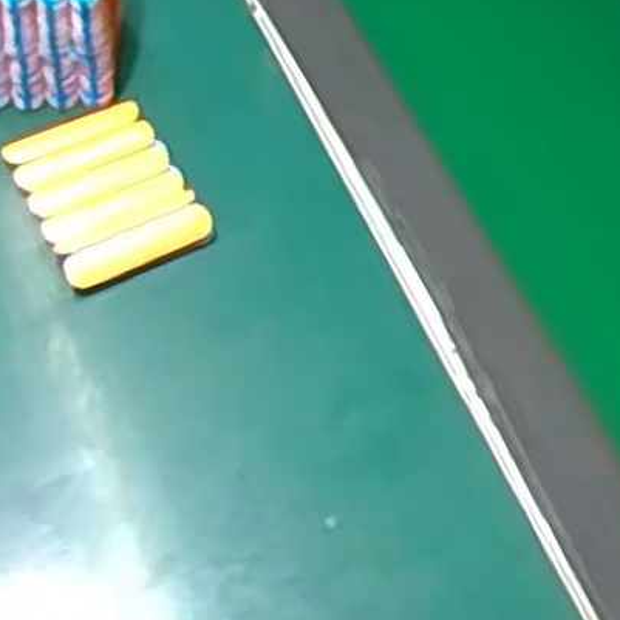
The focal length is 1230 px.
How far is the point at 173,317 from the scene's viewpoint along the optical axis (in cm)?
49.5

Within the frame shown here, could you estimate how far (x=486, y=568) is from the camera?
1.423ft

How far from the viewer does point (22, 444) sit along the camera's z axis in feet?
1.508

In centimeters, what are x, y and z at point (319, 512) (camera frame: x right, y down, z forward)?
(0.3, 7.3, 45.4)

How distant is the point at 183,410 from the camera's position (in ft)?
1.549

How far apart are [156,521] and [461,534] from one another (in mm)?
109

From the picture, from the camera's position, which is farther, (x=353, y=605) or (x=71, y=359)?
(x=71, y=359)

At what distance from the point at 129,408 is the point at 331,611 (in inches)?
4.25

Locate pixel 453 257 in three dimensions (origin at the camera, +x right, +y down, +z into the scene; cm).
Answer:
(5.9, -2.2, 51.0)

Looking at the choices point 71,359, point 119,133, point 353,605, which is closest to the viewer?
point 353,605

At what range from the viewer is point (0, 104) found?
1.795 ft

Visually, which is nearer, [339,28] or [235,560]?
[235,560]

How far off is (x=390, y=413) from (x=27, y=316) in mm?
148

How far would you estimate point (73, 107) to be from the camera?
1.797 feet

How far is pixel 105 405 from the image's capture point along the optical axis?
47.3 centimetres

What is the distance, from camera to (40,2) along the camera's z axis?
1.732 ft

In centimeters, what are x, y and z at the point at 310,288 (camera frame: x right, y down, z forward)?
(0.0, -0.9, 50.1)

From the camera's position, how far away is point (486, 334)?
49.3 centimetres

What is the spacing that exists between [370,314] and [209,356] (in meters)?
0.066

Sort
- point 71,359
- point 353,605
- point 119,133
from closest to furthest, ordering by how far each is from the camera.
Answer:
1. point 353,605
2. point 71,359
3. point 119,133

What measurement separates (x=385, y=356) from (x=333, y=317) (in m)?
0.027

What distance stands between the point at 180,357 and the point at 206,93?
5.38 inches

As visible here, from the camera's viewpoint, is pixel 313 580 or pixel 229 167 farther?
pixel 229 167
